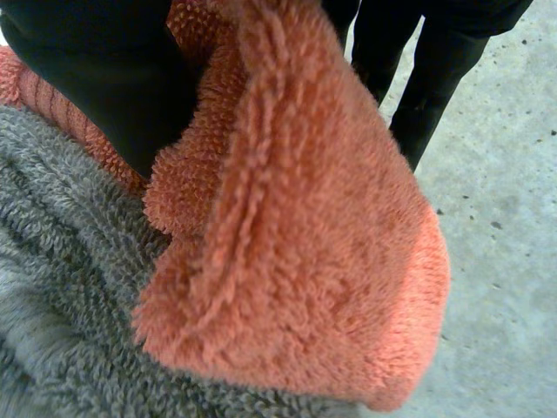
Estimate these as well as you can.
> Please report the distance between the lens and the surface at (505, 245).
454 millimetres
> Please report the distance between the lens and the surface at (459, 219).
468 millimetres
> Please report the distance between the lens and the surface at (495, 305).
451 millimetres
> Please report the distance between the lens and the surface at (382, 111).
500 millimetres
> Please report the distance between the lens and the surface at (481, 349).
450 millimetres
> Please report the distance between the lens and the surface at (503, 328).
446 millimetres
